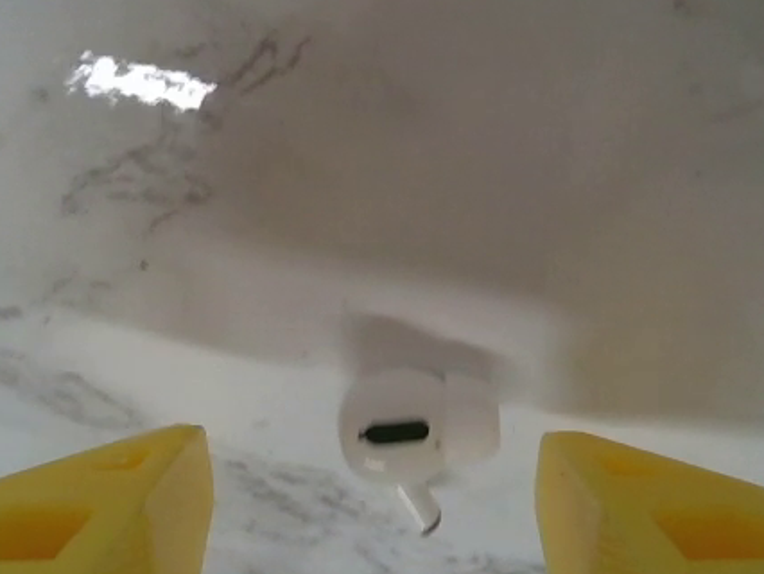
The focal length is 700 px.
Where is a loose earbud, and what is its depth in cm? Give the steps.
Position in the image: (415, 427)
Endpoints: (375, 482), (458, 374)
Span in pixels = √((458 - 375)² + (482 - 374)²) = 136 px
True span ≈ 1.9 cm
Depth = focal length · true span / span in pixels = 700 · 1.9 / 136 = 9.8 cm
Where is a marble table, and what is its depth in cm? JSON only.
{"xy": [334, 26], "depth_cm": 7.6}
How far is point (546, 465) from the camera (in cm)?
8.9
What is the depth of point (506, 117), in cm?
7.8
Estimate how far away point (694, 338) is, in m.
0.090
